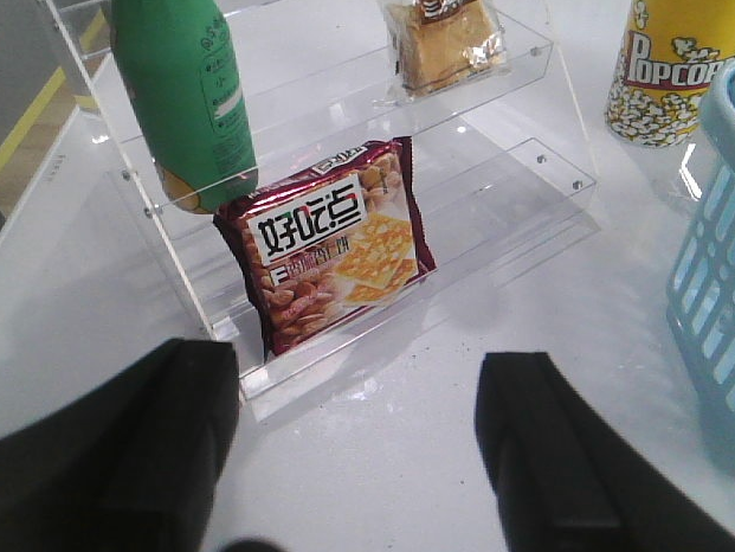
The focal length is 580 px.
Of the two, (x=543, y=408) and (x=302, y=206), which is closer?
(x=543, y=408)

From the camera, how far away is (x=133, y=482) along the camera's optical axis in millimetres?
79

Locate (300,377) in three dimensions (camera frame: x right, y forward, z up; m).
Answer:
(-0.049, 0.425, -0.073)

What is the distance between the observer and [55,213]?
53.8 cm

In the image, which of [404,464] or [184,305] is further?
[184,305]

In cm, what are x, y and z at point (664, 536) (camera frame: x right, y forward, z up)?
(3.5, 7.0, -3.1)

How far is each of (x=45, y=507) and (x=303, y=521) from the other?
1.051ft

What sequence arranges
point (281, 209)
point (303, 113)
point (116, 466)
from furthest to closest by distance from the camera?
point (303, 113), point (281, 209), point (116, 466)

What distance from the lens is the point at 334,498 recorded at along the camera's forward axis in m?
0.372

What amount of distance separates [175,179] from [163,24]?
3.92 inches

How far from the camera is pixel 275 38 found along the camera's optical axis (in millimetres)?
740

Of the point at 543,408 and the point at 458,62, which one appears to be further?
the point at 458,62

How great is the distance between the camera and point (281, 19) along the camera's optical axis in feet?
2.530

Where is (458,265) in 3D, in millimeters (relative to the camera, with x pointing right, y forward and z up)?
(77, 488, 9)

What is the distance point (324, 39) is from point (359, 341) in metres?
0.461

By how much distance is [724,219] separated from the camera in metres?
0.355

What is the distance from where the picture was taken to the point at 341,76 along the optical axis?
0.677m

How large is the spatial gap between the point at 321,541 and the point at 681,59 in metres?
0.478

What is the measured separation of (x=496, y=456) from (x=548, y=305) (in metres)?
0.378

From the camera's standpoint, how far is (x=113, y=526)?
75 millimetres

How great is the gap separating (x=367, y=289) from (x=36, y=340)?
0.258 m

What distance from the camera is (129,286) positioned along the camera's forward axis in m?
0.482

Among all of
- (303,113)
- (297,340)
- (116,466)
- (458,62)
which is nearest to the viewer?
(116,466)
